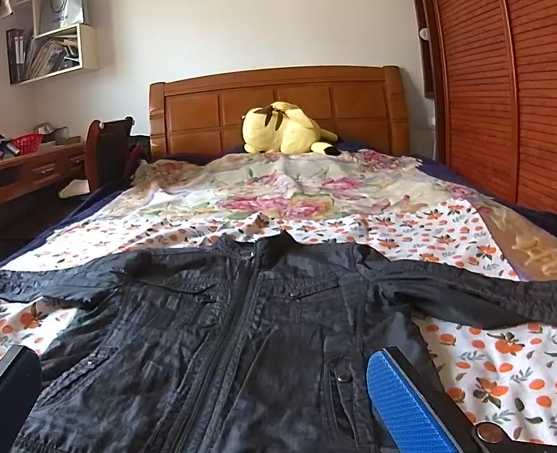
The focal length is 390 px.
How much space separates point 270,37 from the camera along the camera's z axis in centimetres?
204.8

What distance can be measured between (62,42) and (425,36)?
2.03 meters

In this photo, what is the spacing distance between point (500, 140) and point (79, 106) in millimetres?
2305

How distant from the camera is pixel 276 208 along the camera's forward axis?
3.978 ft

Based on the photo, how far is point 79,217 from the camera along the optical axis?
1.24 metres

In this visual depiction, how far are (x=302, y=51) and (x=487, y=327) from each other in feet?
6.37

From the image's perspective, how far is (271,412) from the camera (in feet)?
1.16

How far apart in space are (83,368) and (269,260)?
43.4 centimetres

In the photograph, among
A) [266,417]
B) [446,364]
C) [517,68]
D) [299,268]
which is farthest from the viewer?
[517,68]

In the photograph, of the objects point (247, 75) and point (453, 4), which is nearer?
point (453, 4)

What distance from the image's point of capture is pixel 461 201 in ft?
3.12

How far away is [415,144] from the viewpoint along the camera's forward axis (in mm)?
2157

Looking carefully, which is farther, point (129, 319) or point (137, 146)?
point (137, 146)

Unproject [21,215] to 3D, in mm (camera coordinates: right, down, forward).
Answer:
(-1226, -61, 1580)

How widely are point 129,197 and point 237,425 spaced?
129.6 cm

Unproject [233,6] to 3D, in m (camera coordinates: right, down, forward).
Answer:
(-0.210, -1.284, 2.005)

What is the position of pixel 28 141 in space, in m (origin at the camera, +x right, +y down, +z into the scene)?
(-1.316, -0.478, 1.745)

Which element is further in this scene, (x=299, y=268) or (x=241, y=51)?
(x=241, y=51)

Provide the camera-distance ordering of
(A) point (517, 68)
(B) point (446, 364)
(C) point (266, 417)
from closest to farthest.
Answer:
(C) point (266, 417) → (B) point (446, 364) → (A) point (517, 68)

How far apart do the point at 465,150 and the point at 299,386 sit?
147.4 cm

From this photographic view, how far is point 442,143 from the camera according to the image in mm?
1743

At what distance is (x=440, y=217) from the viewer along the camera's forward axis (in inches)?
36.89

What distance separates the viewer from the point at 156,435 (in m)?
0.32
